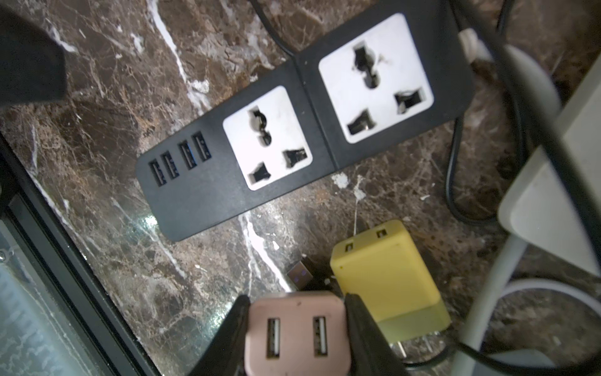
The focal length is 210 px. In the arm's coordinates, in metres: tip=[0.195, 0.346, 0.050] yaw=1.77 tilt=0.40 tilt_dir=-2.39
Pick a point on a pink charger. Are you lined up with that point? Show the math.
Pink charger: pixel (294, 335)
Going straight down, the gripper lands at: (300, 307)
Gap right in the image: about 0.003 m
Gap up in the image: about 0.005 m (measured in the arm's xy plane; from this camera angle, the point appears below the landing spot)
Image right, in the arm's axes = (cos(yaw), sin(yaw)) = (cos(1.77), sin(1.77)) = (-0.198, 0.980)
Image up, in the arm's axes = (-sin(yaw), cos(yaw)) = (-0.980, -0.198)
Move = gap right * image right + gap up * image up = 0.003 * (-0.198, 0.980) + 0.005 * (-0.980, -0.198) = (-0.005, 0.002) m
Goal = tip + move = (0.195, 0.346) + (-0.005, 0.002) = (0.190, 0.348) m
Length of the move = sqrt((-0.005)^2 + 0.002^2) = 0.005 m
Lined up (within 0.02 m)? 0.005 < 0.02, so yes
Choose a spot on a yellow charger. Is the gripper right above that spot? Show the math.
Yellow charger: pixel (383, 270)
Going straight down, the gripper lands at: (300, 307)
Gap right in the image: about 0.037 m
Gap up in the image: about 0.015 m
Image right, in the arm's axes = (cos(yaw), sin(yaw)) = (cos(1.77), sin(1.77)) = (-0.198, 0.980)
Image up, in the arm's axes = (-sin(yaw), cos(yaw)) = (-0.980, -0.198)
Move = gap right * image right + gap up * image up = 0.037 * (-0.198, 0.980) + 0.015 * (-0.980, -0.198) = (-0.022, 0.033) m
Goal = tip + move = (0.195, 0.346) + (-0.022, 0.033) = (0.173, 0.379) m
Length of the move = sqrt((-0.022)^2 + 0.033^2) = 0.040 m
Lined up (within 0.02 m)? 0.040 >= 0.02, so no
